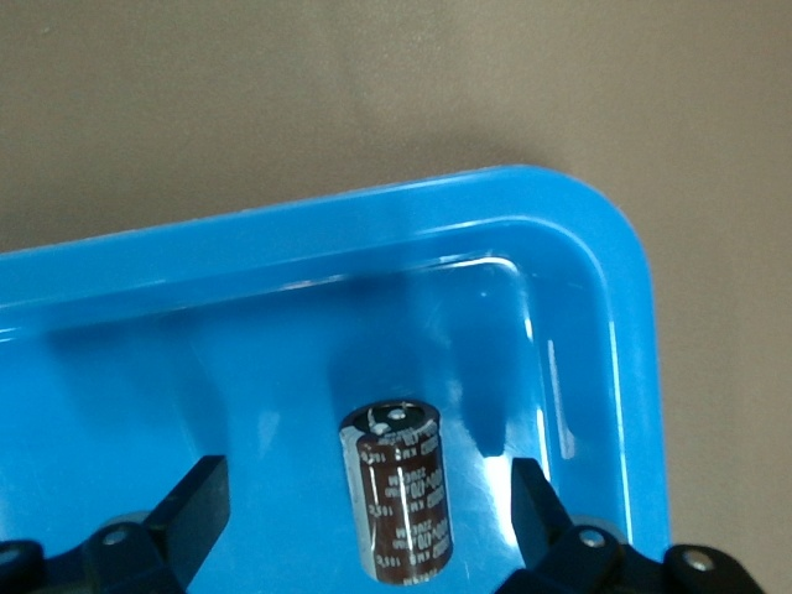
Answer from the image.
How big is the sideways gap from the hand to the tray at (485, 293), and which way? right: 1.5 in
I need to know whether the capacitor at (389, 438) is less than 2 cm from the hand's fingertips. nope
